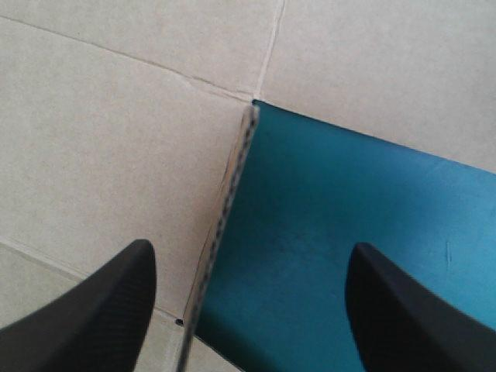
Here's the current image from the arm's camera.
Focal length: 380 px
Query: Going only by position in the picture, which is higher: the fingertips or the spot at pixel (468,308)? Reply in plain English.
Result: In the picture, the fingertips appear higher than the spot at pixel (468,308).
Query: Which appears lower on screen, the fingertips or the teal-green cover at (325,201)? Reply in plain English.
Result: The fingertips are lower in the picture.
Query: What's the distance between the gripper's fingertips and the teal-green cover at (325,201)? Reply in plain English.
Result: Looks like 0.047 meters.
